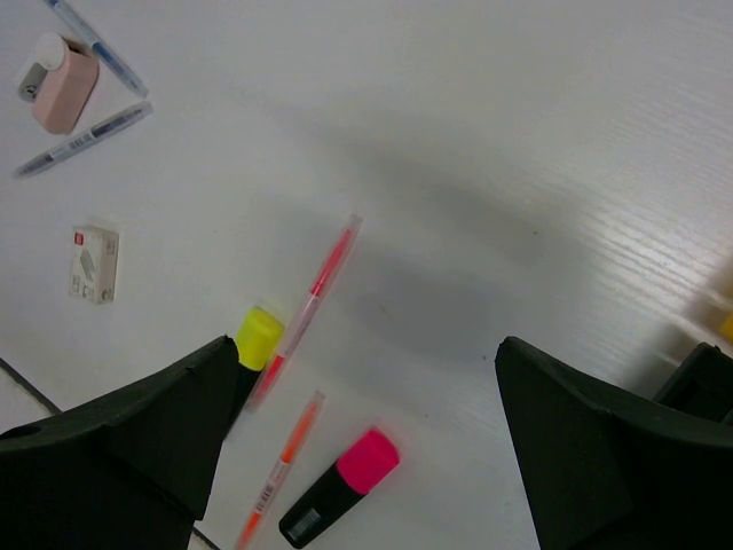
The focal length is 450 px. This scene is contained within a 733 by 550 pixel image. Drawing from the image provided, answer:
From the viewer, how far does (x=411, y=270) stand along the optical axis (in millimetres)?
259

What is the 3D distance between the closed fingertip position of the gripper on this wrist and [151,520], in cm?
7.7

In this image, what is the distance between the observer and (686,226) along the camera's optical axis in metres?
0.21

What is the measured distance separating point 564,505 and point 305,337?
210mm

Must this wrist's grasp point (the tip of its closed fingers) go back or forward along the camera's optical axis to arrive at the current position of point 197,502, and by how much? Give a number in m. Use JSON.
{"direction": "back", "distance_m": 0.036}

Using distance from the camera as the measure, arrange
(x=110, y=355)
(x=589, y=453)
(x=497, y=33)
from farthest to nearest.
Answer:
(x=110, y=355) > (x=497, y=33) > (x=589, y=453)

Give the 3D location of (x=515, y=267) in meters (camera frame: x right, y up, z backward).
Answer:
(0.075, 0.007, -0.239)

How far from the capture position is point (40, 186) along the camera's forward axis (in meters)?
0.36

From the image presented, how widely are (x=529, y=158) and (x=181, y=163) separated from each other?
0.23m

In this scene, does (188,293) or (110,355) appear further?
(110,355)

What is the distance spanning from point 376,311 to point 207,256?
128mm

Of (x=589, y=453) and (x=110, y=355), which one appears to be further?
(x=110, y=355)

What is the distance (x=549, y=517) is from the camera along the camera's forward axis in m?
0.11

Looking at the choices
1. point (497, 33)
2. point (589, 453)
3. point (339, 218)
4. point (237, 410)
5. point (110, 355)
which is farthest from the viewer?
point (110, 355)

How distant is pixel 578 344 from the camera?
9.12 inches

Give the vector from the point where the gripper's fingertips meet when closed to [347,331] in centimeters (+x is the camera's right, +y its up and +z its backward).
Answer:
(-1.4, -1.0, -12.9)

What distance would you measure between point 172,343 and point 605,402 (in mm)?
311

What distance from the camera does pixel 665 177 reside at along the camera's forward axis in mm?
210

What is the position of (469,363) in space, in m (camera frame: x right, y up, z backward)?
(0.053, -0.047, -0.253)

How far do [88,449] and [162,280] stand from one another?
0.925ft

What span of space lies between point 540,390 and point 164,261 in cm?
29.1

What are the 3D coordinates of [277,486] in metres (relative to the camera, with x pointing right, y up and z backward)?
(-0.066, -0.140, -0.306)

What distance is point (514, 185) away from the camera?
9.23 inches

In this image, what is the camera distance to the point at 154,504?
0.09 meters

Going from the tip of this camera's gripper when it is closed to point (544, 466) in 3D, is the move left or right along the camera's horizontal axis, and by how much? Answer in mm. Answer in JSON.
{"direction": "right", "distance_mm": 44}

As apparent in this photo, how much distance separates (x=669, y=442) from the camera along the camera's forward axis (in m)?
0.06

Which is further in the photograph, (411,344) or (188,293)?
(188,293)
